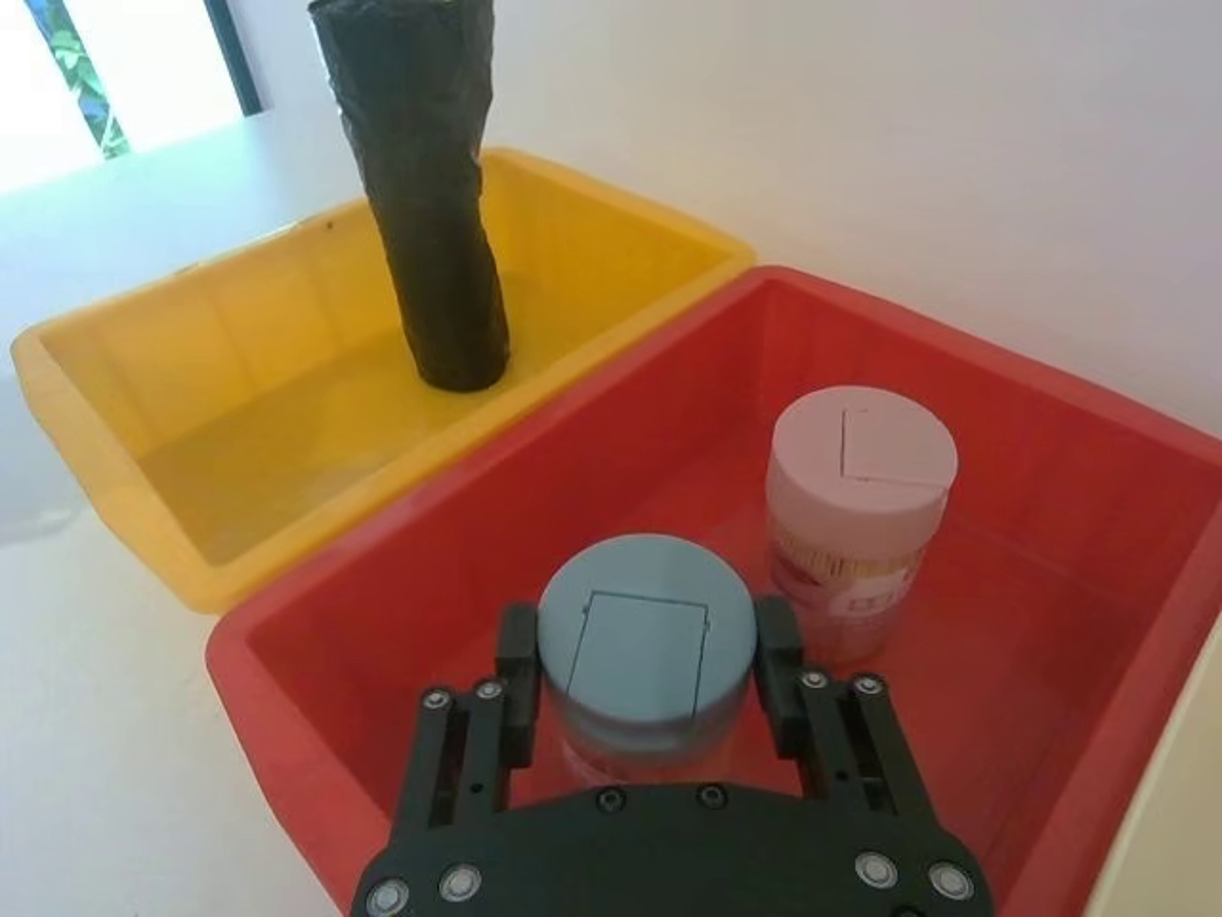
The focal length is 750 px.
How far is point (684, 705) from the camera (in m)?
0.153
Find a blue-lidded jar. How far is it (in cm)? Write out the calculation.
Pixel: (644, 648)
Edges: (647, 533), (647, 757)
Size in pixels = 757 - 533 = 224 px
Physical size: about 4.8 cm
Depth = focal length * physical size / size in pixels = 750 * 4.8 / 224 = 16.1 cm
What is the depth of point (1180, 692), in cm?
15.7
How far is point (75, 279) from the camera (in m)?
0.465
